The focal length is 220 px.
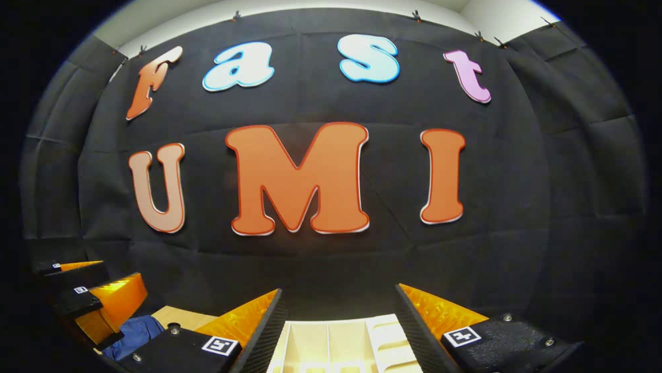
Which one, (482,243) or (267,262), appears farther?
(482,243)

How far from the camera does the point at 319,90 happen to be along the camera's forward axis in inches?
19.99

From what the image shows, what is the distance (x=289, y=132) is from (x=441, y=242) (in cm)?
56.6

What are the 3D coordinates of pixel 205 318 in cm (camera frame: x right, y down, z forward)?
(-45.7, 53.1, 52.1)

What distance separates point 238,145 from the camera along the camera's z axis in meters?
0.487

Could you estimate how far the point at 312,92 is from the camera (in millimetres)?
506

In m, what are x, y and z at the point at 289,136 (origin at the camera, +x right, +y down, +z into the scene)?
(-0.102, -0.139, 0.502)

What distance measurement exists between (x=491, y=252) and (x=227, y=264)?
92.2 cm

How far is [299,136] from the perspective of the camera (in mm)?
505

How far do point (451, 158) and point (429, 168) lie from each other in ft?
0.305

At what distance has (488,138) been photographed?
23.07 inches

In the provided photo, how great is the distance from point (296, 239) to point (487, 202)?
64.7cm

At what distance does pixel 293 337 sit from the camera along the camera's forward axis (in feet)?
1.104

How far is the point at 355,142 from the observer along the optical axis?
0.518 metres

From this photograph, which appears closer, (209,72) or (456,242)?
(209,72)

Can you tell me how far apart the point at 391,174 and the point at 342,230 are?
205 millimetres

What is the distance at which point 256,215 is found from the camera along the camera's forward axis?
501 mm

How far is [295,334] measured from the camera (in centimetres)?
33.9

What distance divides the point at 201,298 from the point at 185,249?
21.1 centimetres

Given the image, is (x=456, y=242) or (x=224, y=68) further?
(x=456, y=242)

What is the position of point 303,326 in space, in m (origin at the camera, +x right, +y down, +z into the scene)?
(-0.057, 0.325, 0.346)
